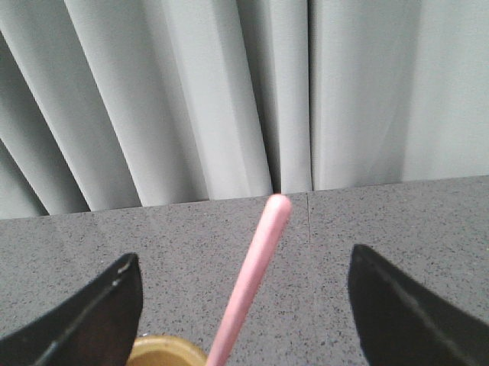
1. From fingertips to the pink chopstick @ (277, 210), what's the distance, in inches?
0.9 inches.
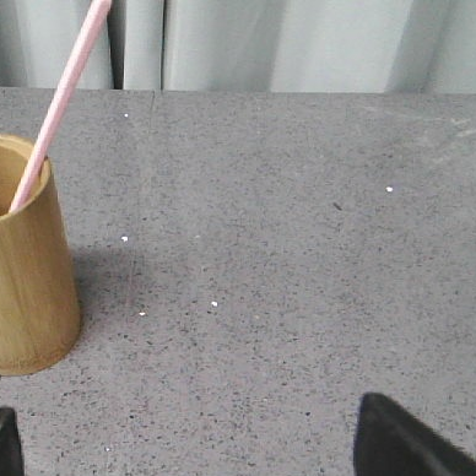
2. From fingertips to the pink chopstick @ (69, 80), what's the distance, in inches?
9.4 inches.
